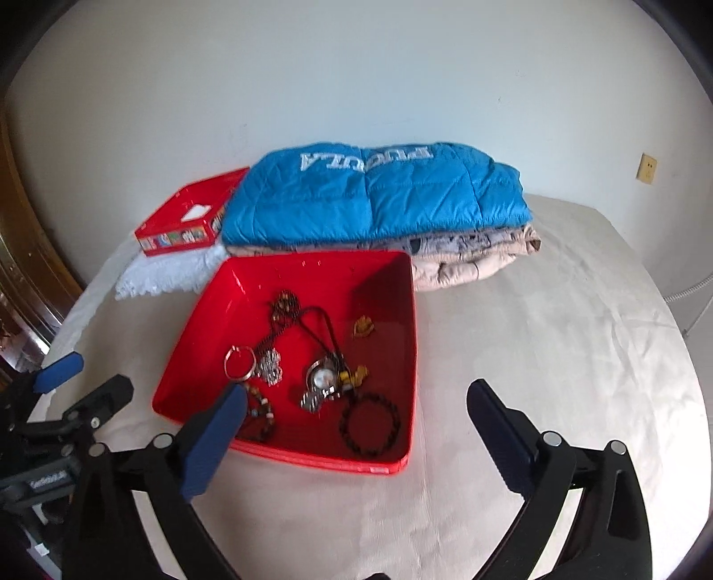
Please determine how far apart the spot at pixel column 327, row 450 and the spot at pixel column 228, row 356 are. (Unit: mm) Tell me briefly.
175 mm or so.
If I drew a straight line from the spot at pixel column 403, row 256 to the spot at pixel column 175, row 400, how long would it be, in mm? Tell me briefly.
About 309 mm apart.
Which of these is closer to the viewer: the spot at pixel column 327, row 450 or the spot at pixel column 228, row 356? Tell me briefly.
the spot at pixel column 327, row 450
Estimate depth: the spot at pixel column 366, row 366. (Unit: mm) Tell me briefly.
The spot at pixel column 366, row 366 sits about 295 mm away.
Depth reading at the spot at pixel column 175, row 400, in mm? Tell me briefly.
About 240 mm.
